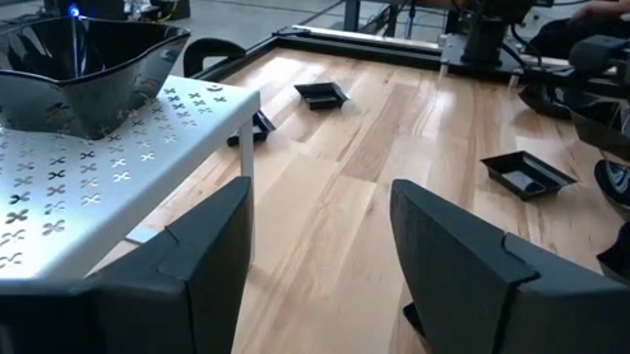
In the camera picture, the vertical way to aim at the glossy black plate at x=89, y=63 is up.
The z-distance from the camera to the glossy black plate at x=89, y=63 is 23.7 cm.
The side of the gripper that the glossy black plate at x=89, y=63 is on is the left.
